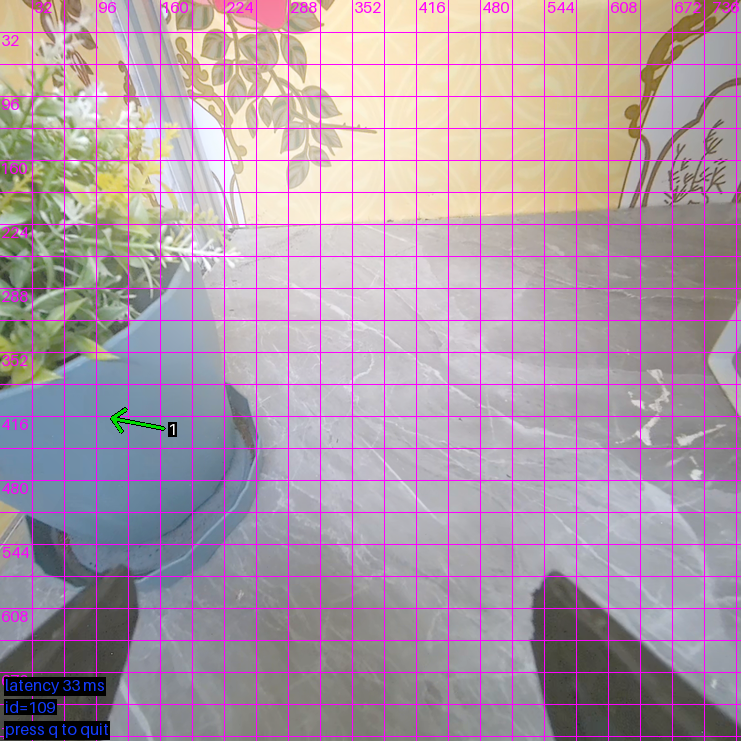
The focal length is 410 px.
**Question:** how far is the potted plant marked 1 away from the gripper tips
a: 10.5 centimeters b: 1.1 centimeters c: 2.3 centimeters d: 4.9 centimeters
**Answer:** a: 10.5 centimeters

